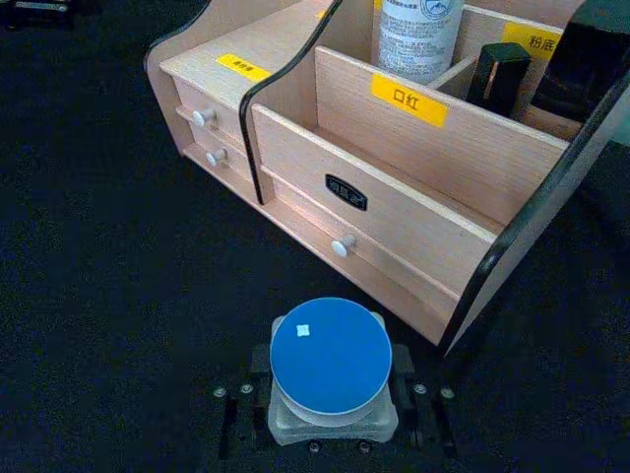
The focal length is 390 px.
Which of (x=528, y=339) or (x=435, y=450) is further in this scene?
(x=528, y=339)

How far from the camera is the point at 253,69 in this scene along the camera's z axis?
277mm

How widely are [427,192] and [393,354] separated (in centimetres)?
12.6

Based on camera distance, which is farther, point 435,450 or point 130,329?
point 130,329

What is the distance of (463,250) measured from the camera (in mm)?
174

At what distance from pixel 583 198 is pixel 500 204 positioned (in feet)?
0.401

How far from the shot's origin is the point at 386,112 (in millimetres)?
235

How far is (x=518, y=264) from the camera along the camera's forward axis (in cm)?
25.5

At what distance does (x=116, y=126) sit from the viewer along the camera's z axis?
390mm

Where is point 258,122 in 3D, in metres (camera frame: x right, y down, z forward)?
(-0.034, -0.071, 0.240)

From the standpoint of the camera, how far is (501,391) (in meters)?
0.207

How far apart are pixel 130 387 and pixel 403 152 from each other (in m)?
0.216

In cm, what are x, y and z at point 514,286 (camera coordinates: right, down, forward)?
(12.9, 3.2, 24.6)

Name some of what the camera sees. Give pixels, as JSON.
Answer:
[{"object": "watermelon frost", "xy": [331, 355]}]

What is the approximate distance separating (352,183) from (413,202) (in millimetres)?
38

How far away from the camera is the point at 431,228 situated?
0.181 m

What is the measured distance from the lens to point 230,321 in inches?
9.65
